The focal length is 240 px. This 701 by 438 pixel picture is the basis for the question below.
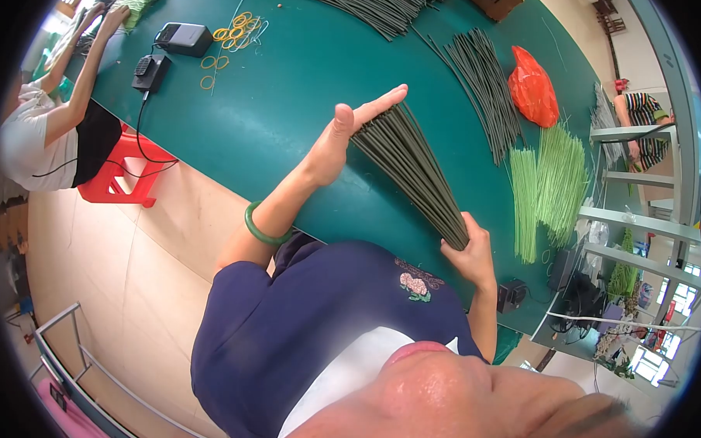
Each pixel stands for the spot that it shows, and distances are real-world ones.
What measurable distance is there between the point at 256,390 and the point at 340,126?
0.24 metres

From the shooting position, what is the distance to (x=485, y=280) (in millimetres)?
341

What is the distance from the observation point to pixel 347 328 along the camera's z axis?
208 mm

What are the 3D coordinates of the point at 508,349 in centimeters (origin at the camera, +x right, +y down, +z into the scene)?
(56.7, 47.8, 62.7)

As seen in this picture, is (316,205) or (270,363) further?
(316,205)

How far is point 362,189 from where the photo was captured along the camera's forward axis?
404mm

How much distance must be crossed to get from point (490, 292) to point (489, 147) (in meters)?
0.29

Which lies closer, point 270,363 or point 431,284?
point 270,363

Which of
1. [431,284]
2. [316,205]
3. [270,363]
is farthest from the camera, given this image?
[316,205]

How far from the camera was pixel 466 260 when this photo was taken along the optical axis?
348mm

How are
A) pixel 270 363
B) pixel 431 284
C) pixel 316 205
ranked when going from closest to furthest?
pixel 270 363 → pixel 431 284 → pixel 316 205

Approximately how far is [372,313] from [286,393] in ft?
0.40

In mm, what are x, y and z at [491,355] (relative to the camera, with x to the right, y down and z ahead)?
(279, 274, 357)

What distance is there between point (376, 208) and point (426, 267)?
15.4cm

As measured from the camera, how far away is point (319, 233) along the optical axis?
1.357ft

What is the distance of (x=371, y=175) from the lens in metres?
0.41

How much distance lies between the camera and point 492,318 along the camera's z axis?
13.94 inches

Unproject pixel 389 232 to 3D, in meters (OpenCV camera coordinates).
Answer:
(0.069, 0.024, 0.423)

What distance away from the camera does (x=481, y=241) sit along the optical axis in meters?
0.34

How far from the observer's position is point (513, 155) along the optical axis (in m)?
0.44

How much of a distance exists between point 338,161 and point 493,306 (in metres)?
0.36

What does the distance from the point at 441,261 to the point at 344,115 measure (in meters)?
0.36
